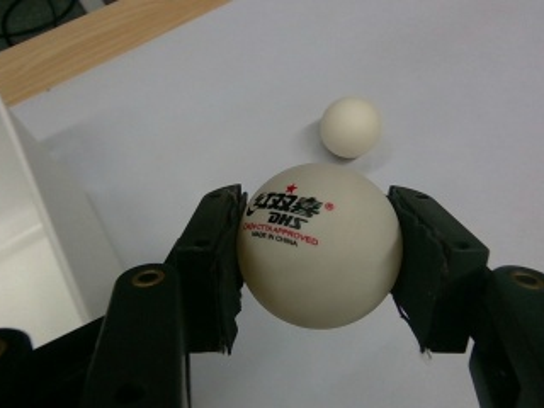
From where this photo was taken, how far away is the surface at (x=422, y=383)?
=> Approx. 19.6 centimetres
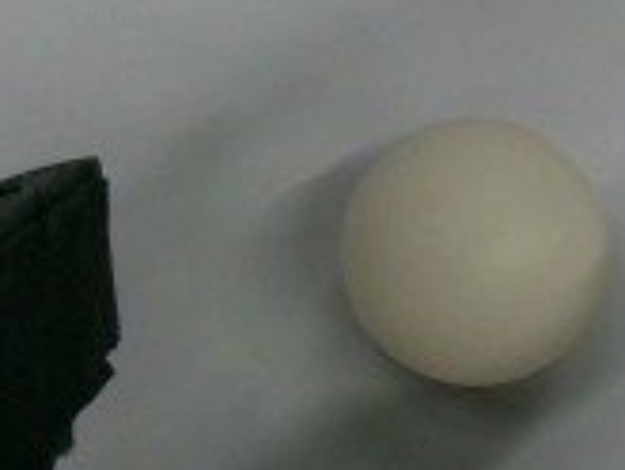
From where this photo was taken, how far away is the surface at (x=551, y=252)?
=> Approx. 10.9 centimetres
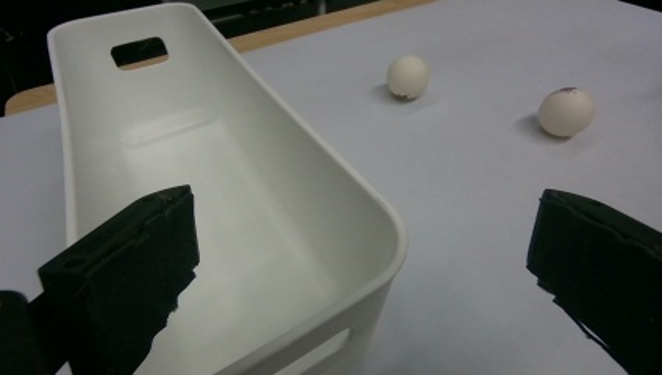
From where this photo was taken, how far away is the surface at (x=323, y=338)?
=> Approx. 10.1 centimetres
